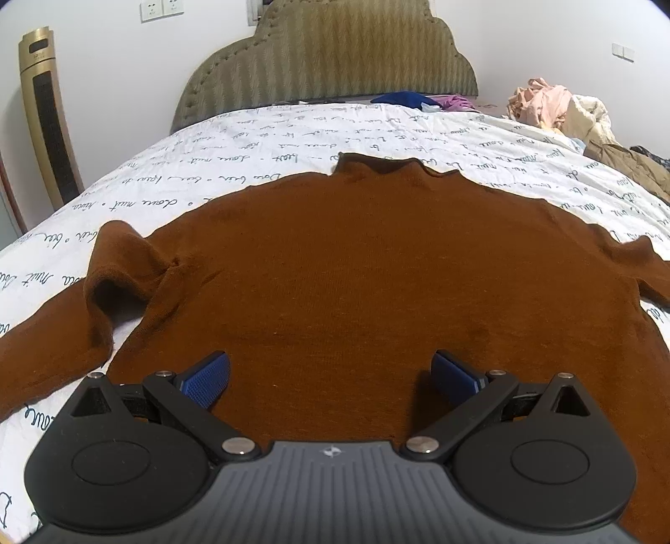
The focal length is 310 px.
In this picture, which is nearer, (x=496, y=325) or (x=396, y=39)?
(x=496, y=325)

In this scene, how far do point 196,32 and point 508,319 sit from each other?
1369mm

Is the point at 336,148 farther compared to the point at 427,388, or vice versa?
the point at 336,148

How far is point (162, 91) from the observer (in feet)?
3.044

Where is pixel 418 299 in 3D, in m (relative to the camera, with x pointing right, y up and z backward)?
(0.057, -0.014, -0.199)

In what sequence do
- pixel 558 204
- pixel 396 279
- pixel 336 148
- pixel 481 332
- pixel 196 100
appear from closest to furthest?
pixel 481 332
pixel 396 279
pixel 558 204
pixel 336 148
pixel 196 100

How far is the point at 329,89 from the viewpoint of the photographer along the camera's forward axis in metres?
1.312

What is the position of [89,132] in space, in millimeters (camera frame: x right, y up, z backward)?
(-905, 548, -819)

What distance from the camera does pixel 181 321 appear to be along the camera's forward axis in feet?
0.605

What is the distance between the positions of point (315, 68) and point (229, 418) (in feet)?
4.869

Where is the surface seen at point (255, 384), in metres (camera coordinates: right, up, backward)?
(-0.039, -0.055, -0.153)

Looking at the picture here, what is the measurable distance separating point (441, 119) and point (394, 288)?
661mm

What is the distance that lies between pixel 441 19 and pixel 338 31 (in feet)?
3.088

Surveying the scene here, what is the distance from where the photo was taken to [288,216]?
11.32 inches

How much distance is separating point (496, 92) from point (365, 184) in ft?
7.846

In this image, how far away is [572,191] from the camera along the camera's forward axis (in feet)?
1.213

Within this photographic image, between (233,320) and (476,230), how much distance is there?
22.0 centimetres

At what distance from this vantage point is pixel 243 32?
978 millimetres

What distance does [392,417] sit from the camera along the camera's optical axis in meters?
0.137

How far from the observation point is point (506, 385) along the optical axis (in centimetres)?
8.3

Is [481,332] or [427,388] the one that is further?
[481,332]

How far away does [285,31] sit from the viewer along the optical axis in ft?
3.371

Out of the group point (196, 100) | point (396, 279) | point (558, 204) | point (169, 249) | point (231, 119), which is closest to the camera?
point (396, 279)
